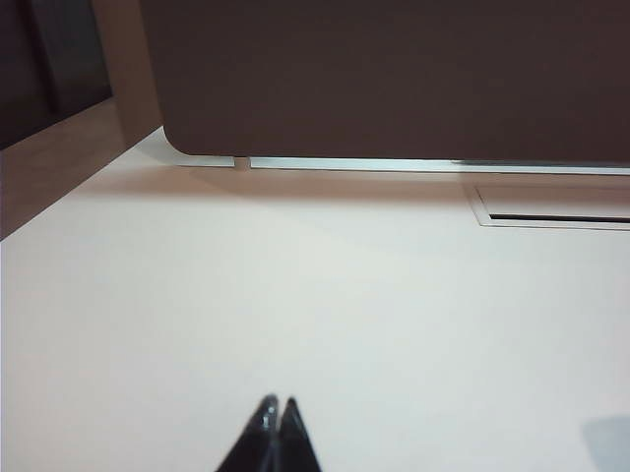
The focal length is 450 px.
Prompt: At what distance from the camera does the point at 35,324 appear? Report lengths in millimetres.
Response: 361 millimetres

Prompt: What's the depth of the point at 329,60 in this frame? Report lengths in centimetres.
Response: 54.4 centimetres

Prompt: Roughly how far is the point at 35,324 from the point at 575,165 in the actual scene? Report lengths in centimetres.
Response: 65.2 centimetres

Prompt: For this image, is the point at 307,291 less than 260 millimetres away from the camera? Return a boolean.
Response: false

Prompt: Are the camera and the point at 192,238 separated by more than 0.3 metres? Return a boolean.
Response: true

